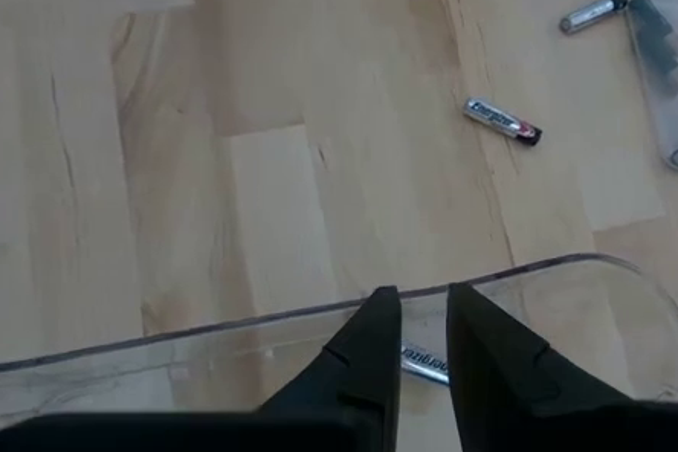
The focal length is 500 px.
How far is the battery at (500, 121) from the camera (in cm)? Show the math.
True size: about 4.3 cm
Edges: (466, 104), (539, 140)
Size in the image = sqrt((539 - 466)^2 + (140 - 104)^2) = 81 px
Depth = focal length * true size / size in the image = 500 * 4.3 / 81 = 26.5 cm
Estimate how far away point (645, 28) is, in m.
0.295
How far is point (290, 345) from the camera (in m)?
0.234
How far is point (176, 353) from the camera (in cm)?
22.8
